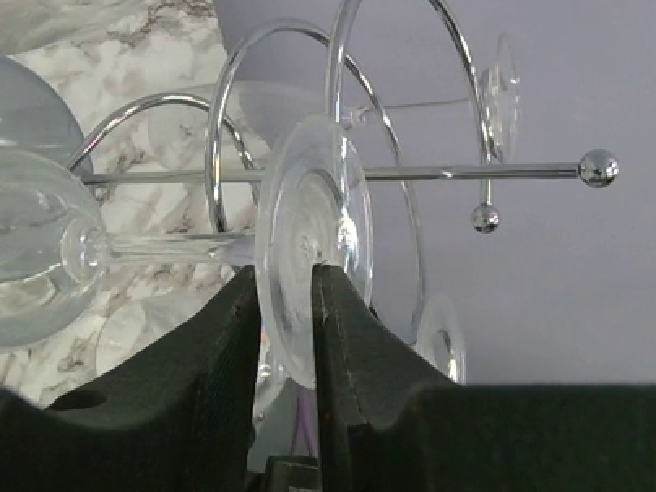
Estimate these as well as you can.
Prompt: For the log: distance between the point at (387, 90) and the point at (621, 176)? (Unit: inches)
Response: About 8.7 inches

Prompt: For the log: distance between the point at (621, 202) and the point at (562, 51)? (Unit: inches)
Response: About 5.9 inches

Prompt: For the log: distance between the point at (525, 91) and the point at (439, 107)? (Unit: inches)
Response: About 3.1 inches

Prompt: Camera-to-point at (401, 218) range? (Unit: inches)
Response: About 26.1 inches

